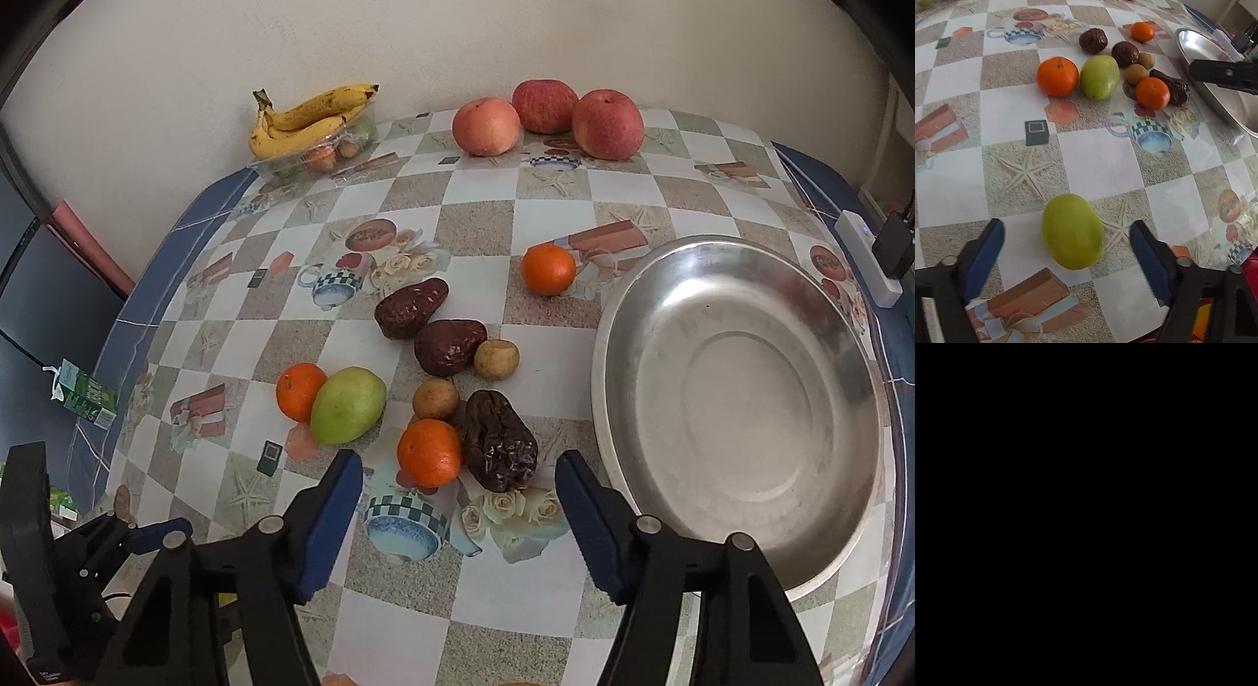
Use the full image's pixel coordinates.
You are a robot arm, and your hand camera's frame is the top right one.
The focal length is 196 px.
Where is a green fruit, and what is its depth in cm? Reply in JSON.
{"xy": [1073, 235], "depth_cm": 10.7}
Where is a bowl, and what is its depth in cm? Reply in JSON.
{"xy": [1221, 93], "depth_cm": 23.9}
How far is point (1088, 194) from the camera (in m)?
0.153
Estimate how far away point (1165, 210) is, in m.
0.156
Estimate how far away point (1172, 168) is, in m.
0.172
